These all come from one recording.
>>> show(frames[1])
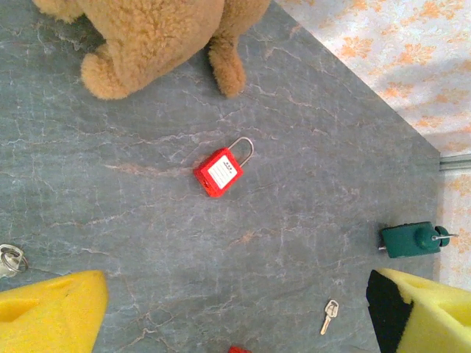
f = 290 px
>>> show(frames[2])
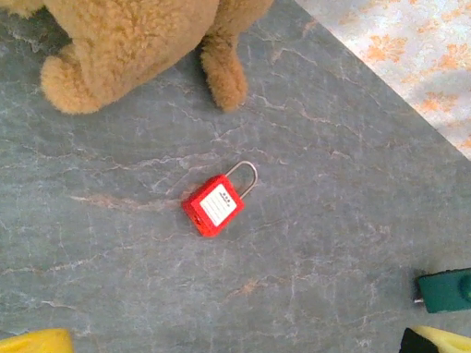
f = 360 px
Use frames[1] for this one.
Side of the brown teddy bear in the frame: left.
